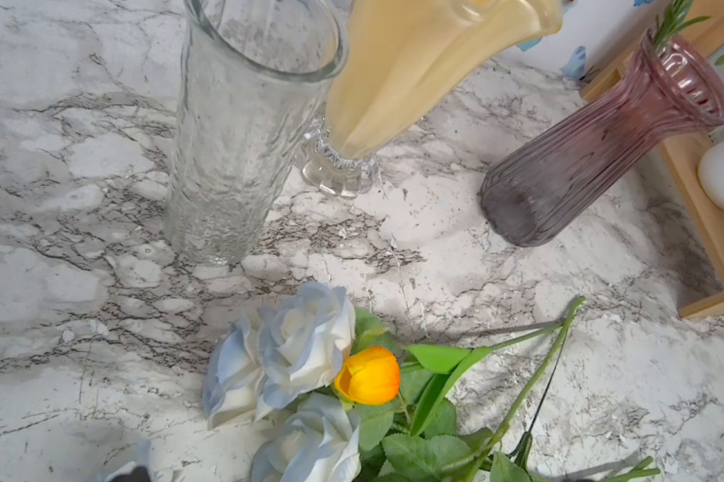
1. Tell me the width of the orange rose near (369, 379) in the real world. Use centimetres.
roughly 3.6 cm
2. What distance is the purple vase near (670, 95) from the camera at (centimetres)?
32.2 cm.
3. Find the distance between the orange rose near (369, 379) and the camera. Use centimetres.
It's 25.2 cm away.
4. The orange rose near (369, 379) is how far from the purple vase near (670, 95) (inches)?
About 11.7 in, straight-line.
